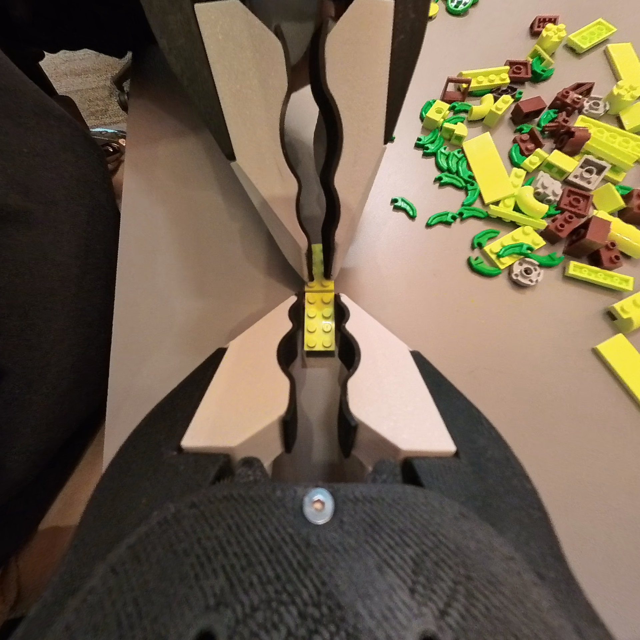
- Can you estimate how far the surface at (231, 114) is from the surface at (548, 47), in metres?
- Approximately 0.252 metres.
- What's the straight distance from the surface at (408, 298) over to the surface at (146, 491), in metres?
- That's roughly 0.140 metres.
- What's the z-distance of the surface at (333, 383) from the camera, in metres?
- I'd say 0.144 metres.
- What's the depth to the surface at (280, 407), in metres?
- Depth: 0.073 metres.
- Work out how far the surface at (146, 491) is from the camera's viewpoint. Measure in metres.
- Estimated at 0.055 metres.
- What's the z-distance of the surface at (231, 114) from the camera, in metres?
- Looks like 0.095 metres.
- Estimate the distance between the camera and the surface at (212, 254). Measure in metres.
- 0.167 metres.
